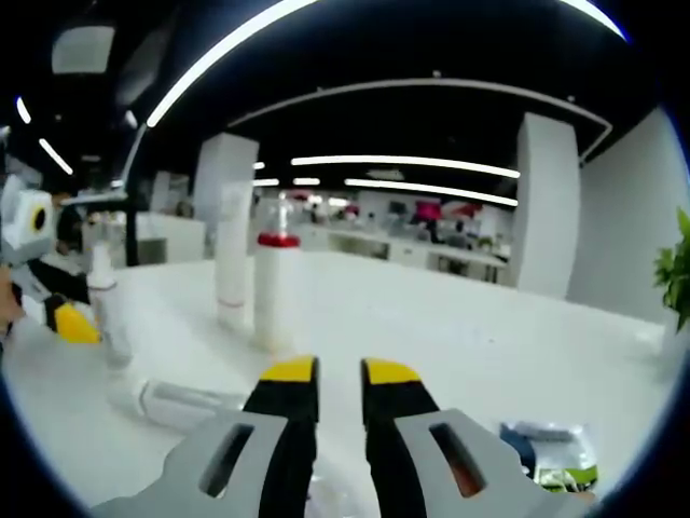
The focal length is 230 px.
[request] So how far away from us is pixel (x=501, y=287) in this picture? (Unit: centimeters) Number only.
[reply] 72.4
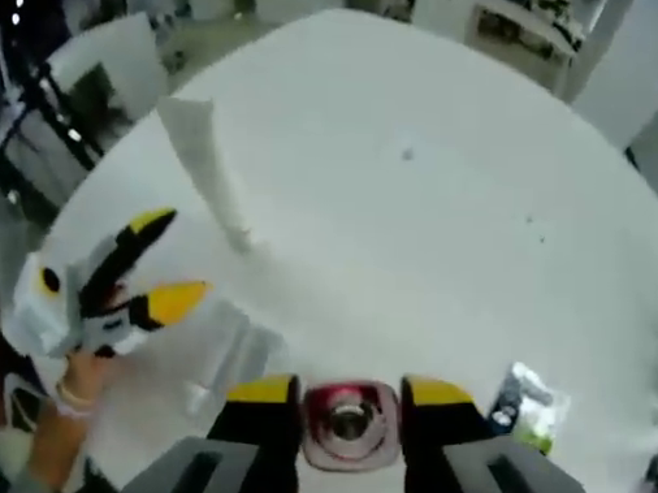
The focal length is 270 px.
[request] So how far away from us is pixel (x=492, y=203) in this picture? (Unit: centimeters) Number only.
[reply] 20.2
